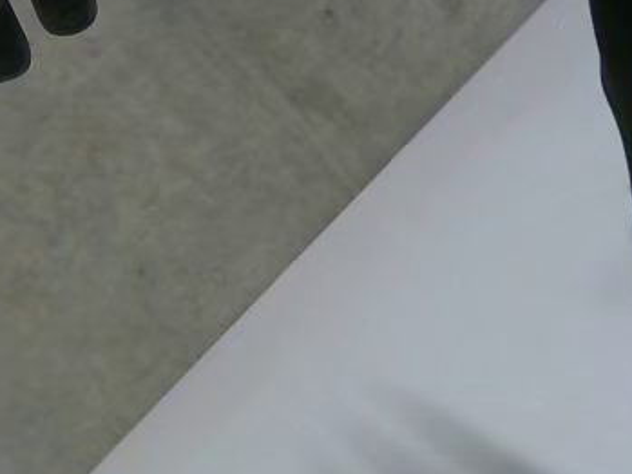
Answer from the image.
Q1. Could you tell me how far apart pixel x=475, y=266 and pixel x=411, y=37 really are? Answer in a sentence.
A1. The vector from pixel x=475, y=266 to pixel x=411, y=37 has a length of 35.1 centimeters.

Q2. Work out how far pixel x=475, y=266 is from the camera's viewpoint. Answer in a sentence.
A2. Pixel x=475, y=266 appears at a camera distance of 47.1 centimeters.

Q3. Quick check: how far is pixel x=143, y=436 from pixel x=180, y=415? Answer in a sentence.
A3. Pixel x=143, y=436 and pixel x=180, y=415 sit about 5.0 centimeters from each other.

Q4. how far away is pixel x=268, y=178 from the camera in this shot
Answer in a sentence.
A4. Measured from the camera, pixel x=268, y=178 is 70.0 centimeters away.

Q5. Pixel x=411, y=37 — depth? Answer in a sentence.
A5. The camera is separated from pixel x=411, y=37 by 73.9 centimeters.

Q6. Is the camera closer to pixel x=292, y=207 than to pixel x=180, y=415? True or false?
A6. False

